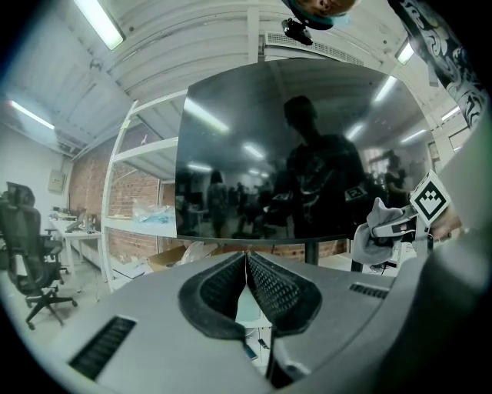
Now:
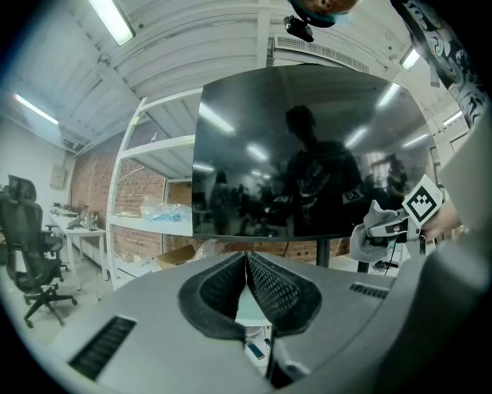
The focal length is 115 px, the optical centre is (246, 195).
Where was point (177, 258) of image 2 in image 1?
[168, 260]
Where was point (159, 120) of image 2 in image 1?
[150, 122]
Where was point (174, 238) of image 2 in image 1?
[170, 239]
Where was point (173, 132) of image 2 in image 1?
[165, 134]
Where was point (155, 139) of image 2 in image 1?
[145, 142]
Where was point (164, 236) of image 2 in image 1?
[160, 237]
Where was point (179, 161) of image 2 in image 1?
[170, 162]
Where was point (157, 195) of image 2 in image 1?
[151, 196]
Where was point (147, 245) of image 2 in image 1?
[144, 247]
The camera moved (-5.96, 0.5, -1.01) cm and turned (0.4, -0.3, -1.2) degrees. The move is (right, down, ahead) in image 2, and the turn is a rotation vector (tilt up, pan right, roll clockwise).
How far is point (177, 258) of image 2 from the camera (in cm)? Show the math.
Same point in image 1: (168, 260)
Lens distortion: too large to triangulate
Depth ≈ 58.3 cm
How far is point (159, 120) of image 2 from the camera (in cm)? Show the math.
Same point in image 1: (150, 122)
Lens distortion: too large to triangulate
Depth ≈ 80.4 cm
